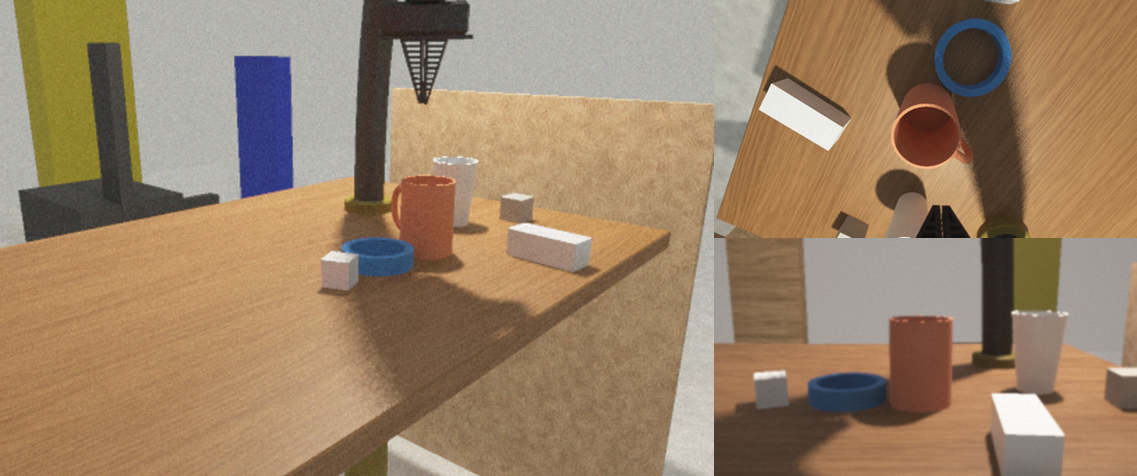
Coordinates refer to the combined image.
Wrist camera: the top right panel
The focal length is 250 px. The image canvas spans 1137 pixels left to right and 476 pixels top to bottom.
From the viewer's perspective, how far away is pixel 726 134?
1.22m

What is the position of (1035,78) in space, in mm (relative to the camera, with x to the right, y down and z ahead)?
(153, -56, 346)

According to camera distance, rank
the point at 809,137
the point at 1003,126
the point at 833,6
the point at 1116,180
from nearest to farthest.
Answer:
the point at 833,6, the point at 809,137, the point at 1003,126, the point at 1116,180

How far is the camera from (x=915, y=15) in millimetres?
322

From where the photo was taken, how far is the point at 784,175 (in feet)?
1.34

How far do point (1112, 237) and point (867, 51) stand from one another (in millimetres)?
513

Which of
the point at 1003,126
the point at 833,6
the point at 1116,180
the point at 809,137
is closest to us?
the point at 833,6

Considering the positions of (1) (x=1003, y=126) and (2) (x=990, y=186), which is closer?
(1) (x=1003, y=126)

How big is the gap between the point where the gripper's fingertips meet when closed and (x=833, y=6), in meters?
0.29

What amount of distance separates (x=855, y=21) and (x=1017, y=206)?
38.0cm

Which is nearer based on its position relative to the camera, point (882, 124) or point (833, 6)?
point (833, 6)

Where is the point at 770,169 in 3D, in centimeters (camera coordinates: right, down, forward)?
(-25.3, 8.3, 40.6)

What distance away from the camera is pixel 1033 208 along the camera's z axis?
16.47 inches

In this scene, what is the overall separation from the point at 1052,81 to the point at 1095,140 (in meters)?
0.12

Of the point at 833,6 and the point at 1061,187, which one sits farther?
the point at 1061,187

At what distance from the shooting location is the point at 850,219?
16.81 inches

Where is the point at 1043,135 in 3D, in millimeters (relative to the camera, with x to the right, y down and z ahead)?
(177, 25, 374)

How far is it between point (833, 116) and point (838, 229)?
22.6 centimetres

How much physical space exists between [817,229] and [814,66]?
29.0cm

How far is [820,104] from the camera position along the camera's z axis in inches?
13.77

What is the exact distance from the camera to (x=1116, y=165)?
1.272 feet

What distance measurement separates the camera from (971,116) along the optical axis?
36.7 cm

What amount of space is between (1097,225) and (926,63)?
1.311 ft

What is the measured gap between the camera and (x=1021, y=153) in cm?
38.4

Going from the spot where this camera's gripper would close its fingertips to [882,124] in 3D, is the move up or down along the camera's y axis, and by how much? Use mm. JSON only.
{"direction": "up", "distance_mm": 55}

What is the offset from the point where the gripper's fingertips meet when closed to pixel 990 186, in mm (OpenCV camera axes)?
(96, 47, 236)

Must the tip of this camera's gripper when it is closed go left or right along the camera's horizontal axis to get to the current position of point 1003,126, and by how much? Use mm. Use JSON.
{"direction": "right", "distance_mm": 105}
